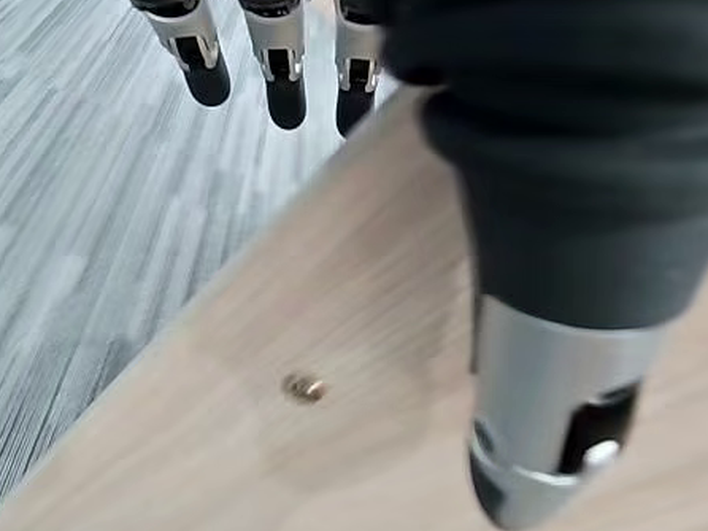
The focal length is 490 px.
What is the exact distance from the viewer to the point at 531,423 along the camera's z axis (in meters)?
0.084

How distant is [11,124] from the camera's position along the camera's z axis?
0.780 m

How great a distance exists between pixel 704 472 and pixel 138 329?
76.0 cm

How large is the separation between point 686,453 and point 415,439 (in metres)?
0.068

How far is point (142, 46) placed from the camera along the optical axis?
1.117 meters

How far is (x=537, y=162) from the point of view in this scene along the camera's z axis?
2.46 inches

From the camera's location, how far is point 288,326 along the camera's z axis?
0.397 feet

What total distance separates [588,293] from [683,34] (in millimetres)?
32

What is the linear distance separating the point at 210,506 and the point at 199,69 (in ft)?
0.512

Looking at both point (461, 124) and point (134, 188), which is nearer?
point (461, 124)

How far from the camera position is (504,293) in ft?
0.258

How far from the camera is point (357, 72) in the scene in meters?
0.162

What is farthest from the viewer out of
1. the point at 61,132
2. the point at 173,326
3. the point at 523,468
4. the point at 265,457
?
the point at 61,132

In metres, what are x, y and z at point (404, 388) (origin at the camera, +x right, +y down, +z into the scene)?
(0.012, 0.031, 0.124)

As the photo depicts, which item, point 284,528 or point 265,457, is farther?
point 284,528

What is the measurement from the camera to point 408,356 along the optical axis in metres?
0.117

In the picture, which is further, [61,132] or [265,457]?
[61,132]

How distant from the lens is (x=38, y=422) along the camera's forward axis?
1.964 ft

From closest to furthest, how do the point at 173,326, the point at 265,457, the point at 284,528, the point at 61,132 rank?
the point at 173,326 → the point at 265,457 → the point at 284,528 → the point at 61,132

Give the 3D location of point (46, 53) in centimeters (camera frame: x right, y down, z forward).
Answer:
(-58.7, -40.6, 90.1)

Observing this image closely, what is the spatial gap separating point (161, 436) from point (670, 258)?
0.496 ft

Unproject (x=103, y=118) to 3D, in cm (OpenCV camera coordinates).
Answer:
(-48.6, -28.5, 92.3)

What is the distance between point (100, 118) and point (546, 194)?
103.2cm
